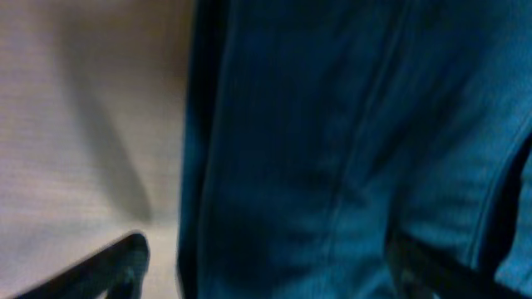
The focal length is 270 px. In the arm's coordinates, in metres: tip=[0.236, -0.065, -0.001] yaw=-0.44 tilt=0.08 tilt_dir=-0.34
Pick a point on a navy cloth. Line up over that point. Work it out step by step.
Navy cloth: pixel (359, 108)
Spot straight below the gripper: (263, 223)
Gap right in the image ~ 0.033 m
Gap up in the image ~ 0.045 m
Image right, in the arm's axes = (cos(yaw), sin(yaw)) = (cos(-0.44), sin(-0.44)) = (0.905, -0.426)
Image up, in the arm's axes = (-sin(yaw), cos(yaw)) = (0.426, 0.905)
Move = gap right * image right + gap up * image up = 0.033 * (0.905, -0.426) + 0.045 * (0.426, 0.905) = (0.049, 0.027) m
Target = tip + move = (0.236, -0.065) + (0.049, 0.027) = (0.285, -0.038) m
Distance to move = sqrt(0.049**2 + 0.027**2) = 0.056 m
Lined up already (within 0.02 m)? 0.056 >= 0.02, so no
